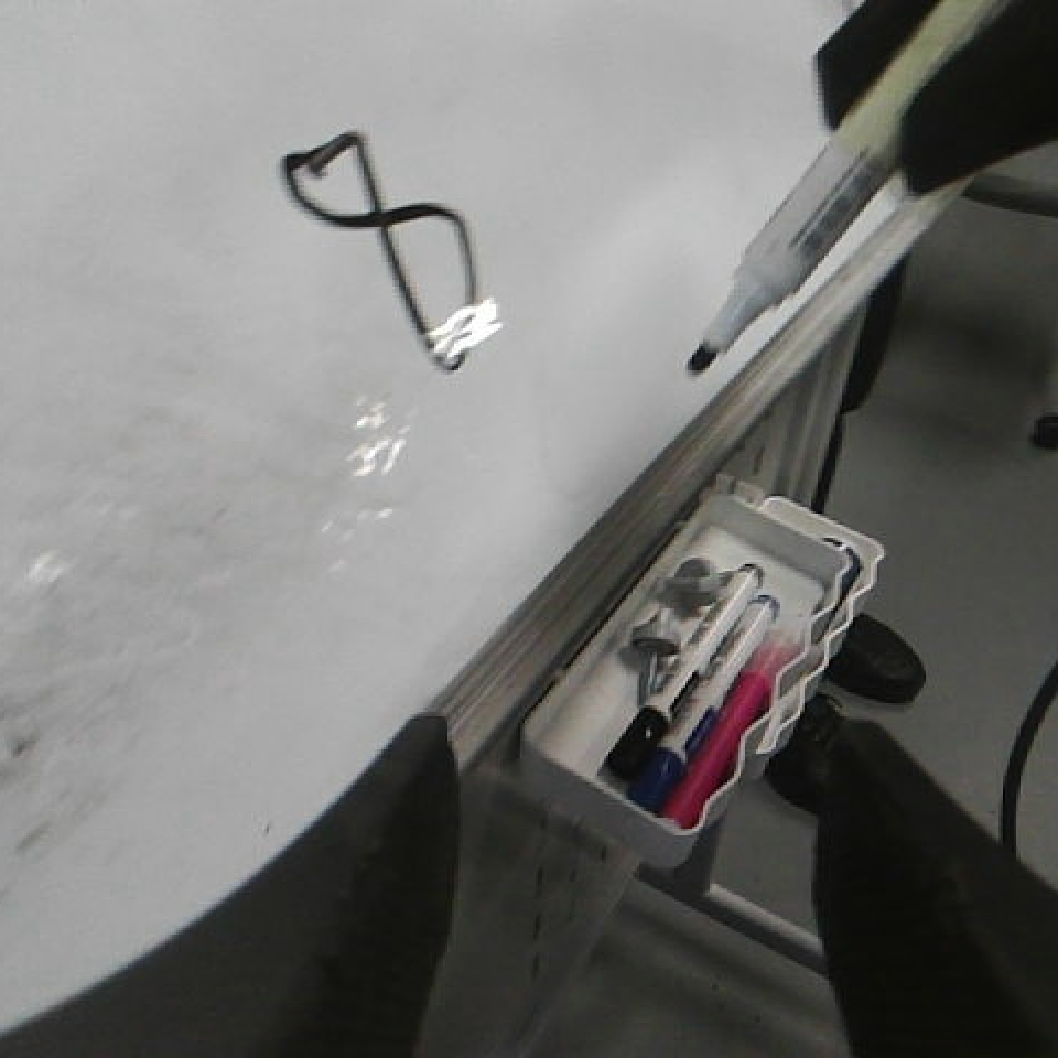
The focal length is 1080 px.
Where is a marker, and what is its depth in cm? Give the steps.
Pixel: (856, 164)
Endpoints: (814, 162), (867, 201)
Apparent size = sqrt((867 - 814)^2 + (201 - 162)^2) = 66 px
True size ≈ 1.4 cm
Depth = focal length * true size / apparent size = 1080 * 1.4 / 66 = 22.9 cm
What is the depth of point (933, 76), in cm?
21.7
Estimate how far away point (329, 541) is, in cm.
26.8
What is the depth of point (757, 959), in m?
1.12
